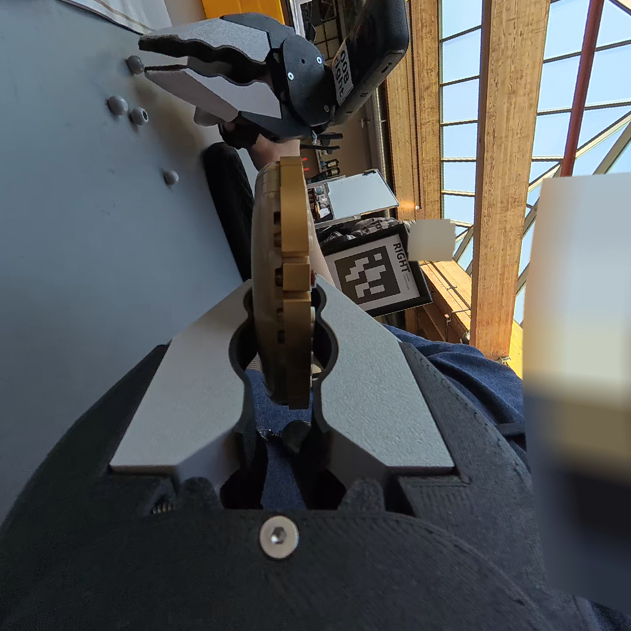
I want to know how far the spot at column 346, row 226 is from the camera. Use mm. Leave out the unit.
2959

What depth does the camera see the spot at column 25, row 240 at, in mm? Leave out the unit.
111

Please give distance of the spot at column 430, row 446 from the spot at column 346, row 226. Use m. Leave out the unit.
3.018

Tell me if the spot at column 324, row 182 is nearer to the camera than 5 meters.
Yep.

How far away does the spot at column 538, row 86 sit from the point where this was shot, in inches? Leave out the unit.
152.0

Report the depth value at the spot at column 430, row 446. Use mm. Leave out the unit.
70

